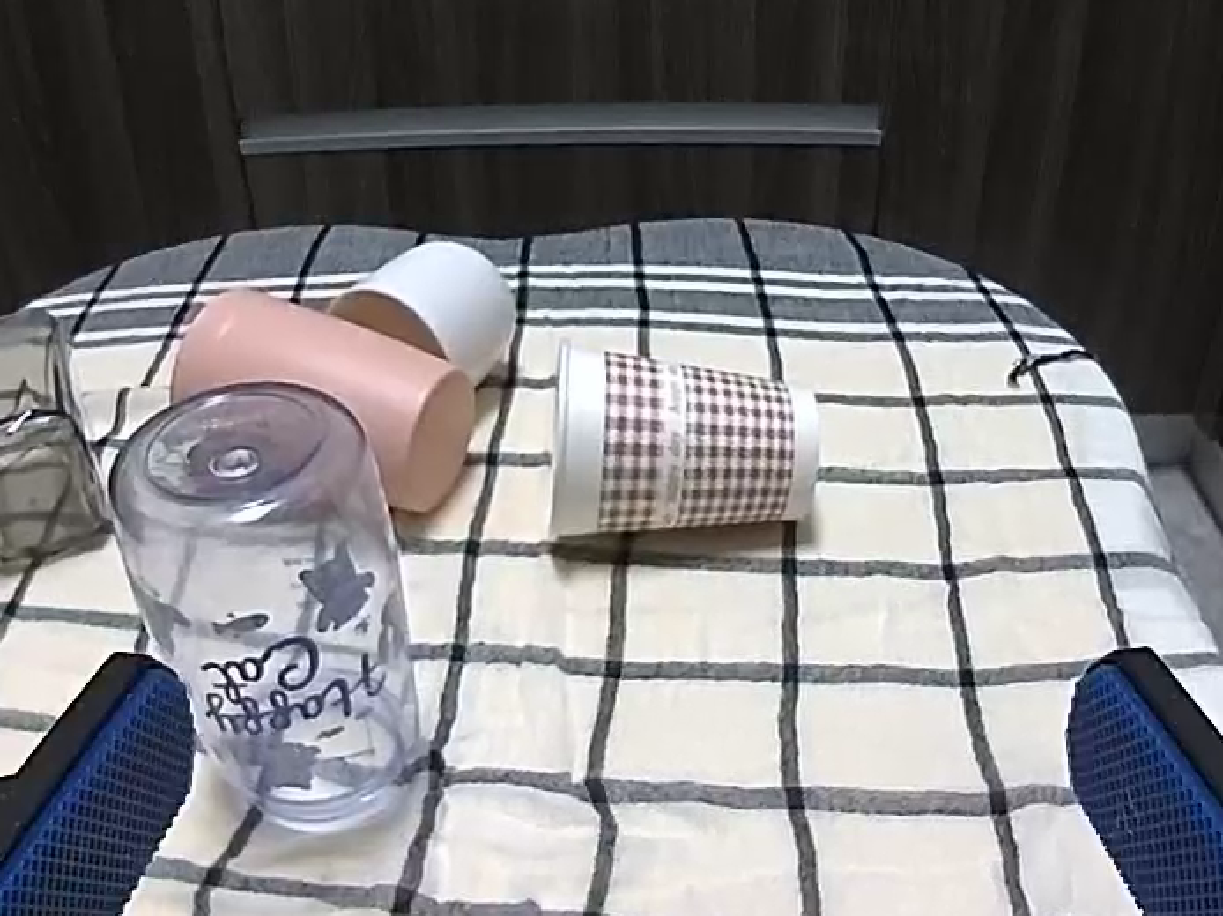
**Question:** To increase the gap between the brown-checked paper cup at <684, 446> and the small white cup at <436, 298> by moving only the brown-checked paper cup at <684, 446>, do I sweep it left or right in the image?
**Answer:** right

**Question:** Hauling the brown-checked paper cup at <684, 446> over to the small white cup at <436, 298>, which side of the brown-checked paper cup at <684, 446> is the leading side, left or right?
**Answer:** left

